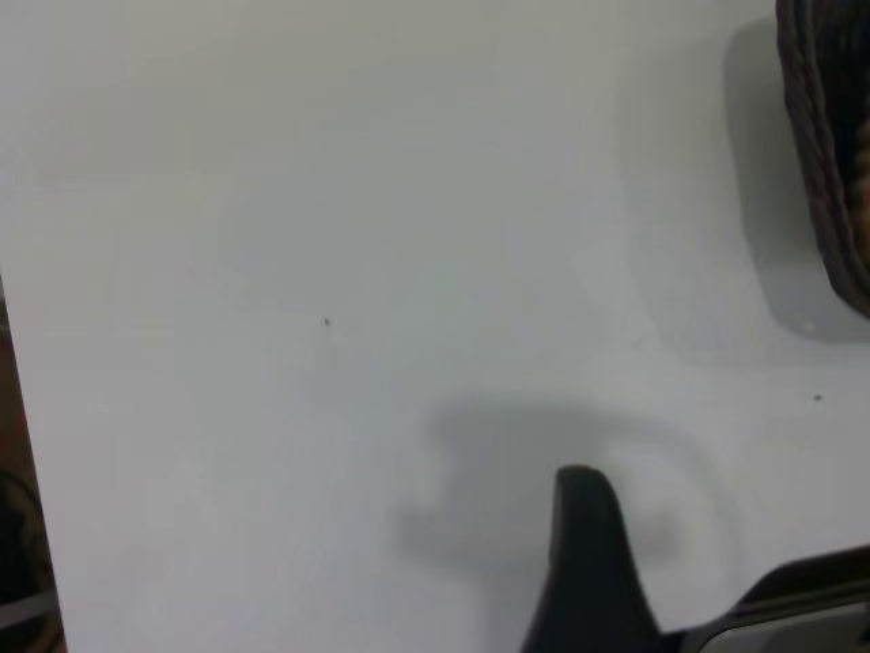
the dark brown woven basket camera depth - 44.0 centimeters
